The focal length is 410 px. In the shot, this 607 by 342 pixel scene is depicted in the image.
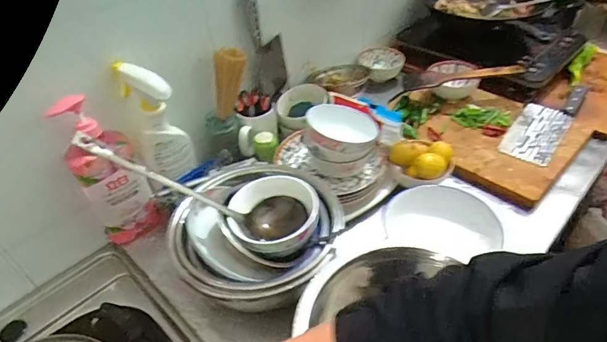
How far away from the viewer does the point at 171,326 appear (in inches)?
25.91

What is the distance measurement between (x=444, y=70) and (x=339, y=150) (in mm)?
445

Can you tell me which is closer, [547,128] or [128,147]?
[128,147]

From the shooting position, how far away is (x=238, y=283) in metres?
0.544

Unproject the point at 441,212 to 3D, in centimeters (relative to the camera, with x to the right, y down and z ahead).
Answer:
(23.2, 7.0, 69.7)

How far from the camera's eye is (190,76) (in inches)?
31.02

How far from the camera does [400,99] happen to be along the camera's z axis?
98.0 centimetres

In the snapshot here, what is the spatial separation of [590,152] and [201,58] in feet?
2.586

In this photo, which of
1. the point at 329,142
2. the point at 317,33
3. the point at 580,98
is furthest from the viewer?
the point at 317,33

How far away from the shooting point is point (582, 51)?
1.026 meters

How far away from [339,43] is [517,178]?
58.3 cm

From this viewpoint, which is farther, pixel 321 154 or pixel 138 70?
pixel 321 154

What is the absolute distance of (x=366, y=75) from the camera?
1016 mm

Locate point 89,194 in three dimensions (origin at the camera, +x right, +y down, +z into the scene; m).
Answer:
(-0.338, 0.036, 0.653)

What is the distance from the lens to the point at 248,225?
604 millimetres

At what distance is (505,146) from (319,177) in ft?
1.262

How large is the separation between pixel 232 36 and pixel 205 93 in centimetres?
12.0

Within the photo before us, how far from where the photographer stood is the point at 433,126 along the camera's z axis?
2.994 feet

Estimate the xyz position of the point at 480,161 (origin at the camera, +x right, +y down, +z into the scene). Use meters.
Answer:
(0.345, -0.019, 0.808)

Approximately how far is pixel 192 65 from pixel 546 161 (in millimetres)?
701

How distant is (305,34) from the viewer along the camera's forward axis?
1.163 metres

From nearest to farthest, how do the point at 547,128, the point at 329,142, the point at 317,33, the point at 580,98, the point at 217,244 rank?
1. the point at 217,244
2. the point at 329,142
3. the point at 547,128
4. the point at 580,98
5. the point at 317,33

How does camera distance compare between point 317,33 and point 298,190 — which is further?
point 317,33
